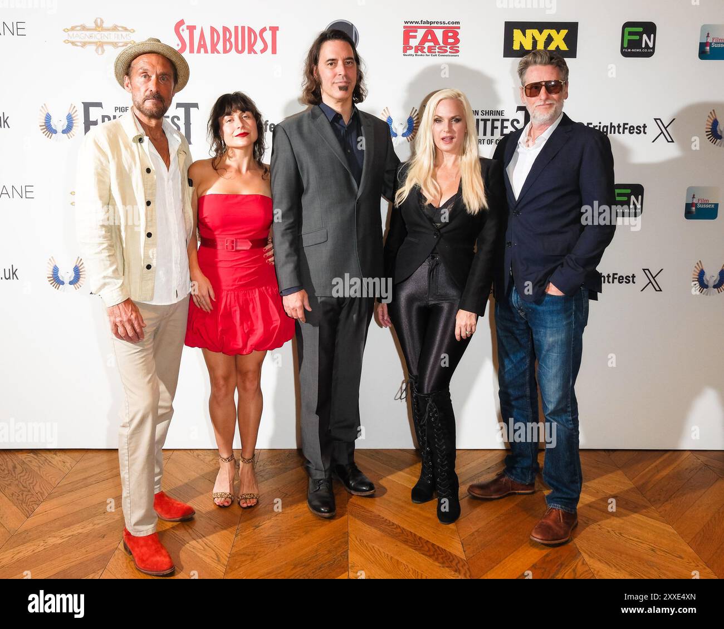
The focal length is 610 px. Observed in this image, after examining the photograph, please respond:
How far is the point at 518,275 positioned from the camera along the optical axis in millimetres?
2771

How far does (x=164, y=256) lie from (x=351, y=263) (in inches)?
33.0

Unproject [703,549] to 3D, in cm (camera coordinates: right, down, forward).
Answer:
(152, 104, 270)

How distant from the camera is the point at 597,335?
3686mm

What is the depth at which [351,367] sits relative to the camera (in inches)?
120

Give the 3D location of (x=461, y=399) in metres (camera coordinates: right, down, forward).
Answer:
(0.62, 0.53, 3.76)

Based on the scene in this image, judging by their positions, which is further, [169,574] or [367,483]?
[367,483]

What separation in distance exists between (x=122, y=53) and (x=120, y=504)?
211 centimetres

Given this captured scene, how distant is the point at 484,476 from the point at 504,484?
0.24 m

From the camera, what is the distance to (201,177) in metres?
2.83

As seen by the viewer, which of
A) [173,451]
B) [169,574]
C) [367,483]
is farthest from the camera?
[173,451]

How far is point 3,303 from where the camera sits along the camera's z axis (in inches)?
142

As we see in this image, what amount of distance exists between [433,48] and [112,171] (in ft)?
6.45

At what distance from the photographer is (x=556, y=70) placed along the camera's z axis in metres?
2.67

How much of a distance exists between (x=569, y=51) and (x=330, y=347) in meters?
2.16

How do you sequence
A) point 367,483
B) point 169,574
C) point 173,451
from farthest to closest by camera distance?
1. point 173,451
2. point 367,483
3. point 169,574

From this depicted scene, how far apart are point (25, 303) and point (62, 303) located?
22 centimetres

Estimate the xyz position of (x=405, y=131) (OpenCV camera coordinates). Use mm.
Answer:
(251, -1055, 3488)

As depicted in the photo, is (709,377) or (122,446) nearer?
(122,446)

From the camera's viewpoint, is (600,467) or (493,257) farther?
(600,467)

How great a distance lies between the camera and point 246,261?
2855 millimetres

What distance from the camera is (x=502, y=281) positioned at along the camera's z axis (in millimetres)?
2904

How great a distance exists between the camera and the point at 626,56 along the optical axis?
3.42 m
